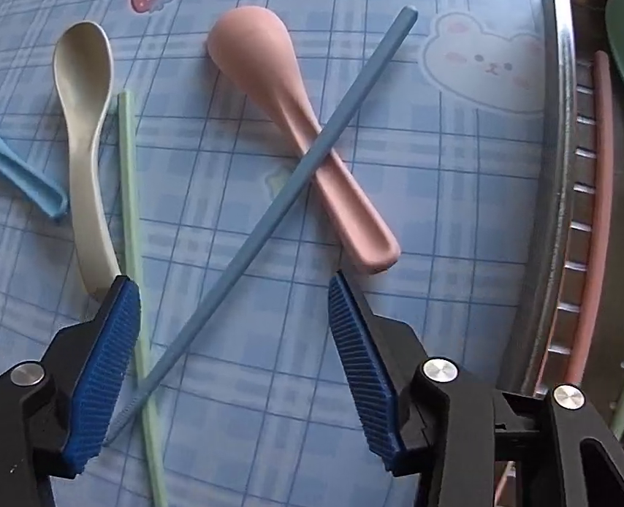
### Tell me the distance between the camera and the pink chopstick at x=603, y=172. Answer in inches.
6.1 inches.

### What is the Euclidean distance between the pink spoon at x=288, y=123 and the spot at pixel x=74, y=36, in inches?
5.0 inches.

### Which is nearer to us in this shot, the darker blue chopstick at x=273, y=206 or the metal utensil tray at x=558, y=101?
The metal utensil tray.

### How far into the scene is the cream spoon at x=86, y=116, counting from the camera, in inches?
7.4 inches.

### Depth estimate for the spot at pixel x=74, y=36, please. Answer in inches.
7.5 inches.

### Estimate how far from the lens the pink spoon at x=288, y=123 is. Answer in inches.
6.9 inches.

### Estimate the true distance between the darker blue chopstick at x=273, y=206 and the pink chopstick at x=603, y=172. Answer in inches.
5.4 inches.

### Given the spot at pixel x=267, y=183 and the spot at pixel x=298, y=505, return the one closer to the camera.
The spot at pixel x=298, y=505.

